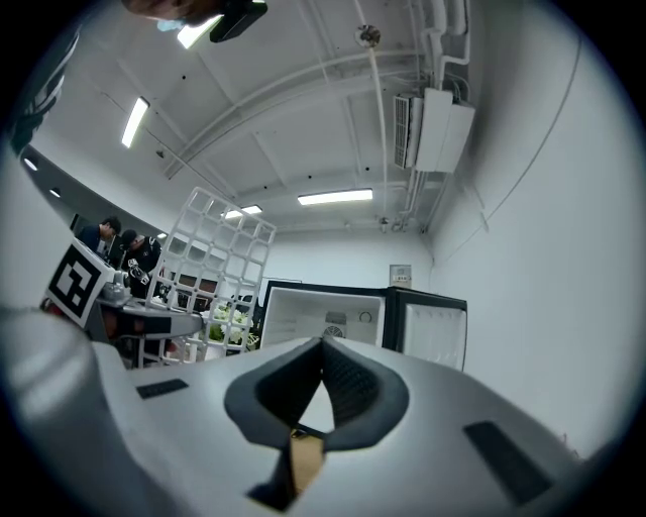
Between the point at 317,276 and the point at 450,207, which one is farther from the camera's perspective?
the point at 317,276

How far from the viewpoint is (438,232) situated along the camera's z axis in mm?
2543

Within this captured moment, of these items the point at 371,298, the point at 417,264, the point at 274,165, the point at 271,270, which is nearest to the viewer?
the point at 371,298

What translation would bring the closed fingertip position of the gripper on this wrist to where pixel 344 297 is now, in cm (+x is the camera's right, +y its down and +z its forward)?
(6.5, 5.3, 32.4)

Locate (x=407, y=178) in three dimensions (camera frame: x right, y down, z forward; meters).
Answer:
(1.393, -1.389, 2.208)

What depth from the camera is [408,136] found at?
1.275 metres

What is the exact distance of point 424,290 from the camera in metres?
2.666

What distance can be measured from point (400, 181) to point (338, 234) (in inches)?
72.81

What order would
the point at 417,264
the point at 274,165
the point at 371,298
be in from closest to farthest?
the point at 371,298 → the point at 274,165 → the point at 417,264

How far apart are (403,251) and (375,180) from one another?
1596 mm

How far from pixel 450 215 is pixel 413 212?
0.792 m

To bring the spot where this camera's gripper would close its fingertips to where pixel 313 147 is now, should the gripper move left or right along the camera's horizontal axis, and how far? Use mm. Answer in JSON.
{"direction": "left", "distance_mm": 169}

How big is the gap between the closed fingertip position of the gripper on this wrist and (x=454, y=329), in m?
0.569

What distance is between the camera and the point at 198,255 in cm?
406.0

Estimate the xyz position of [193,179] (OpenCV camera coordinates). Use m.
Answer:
(-3.066, -1.904, 2.665)

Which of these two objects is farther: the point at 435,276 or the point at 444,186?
the point at 435,276

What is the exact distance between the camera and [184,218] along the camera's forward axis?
2879mm

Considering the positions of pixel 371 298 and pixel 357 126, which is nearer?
pixel 371 298

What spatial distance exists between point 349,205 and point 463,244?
217.3 centimetres

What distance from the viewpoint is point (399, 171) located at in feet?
7.097

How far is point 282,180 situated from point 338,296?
2.917m

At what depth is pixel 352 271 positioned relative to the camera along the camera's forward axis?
10.598 feet

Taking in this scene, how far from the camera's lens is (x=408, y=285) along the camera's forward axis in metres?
2.800

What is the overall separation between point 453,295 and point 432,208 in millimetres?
1581

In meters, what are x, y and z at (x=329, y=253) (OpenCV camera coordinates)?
(0.117, -0.154, 3.541)

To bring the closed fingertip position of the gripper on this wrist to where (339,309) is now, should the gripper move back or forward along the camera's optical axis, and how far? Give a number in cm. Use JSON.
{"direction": "forward", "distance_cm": 51.4}

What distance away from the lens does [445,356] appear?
362 mm
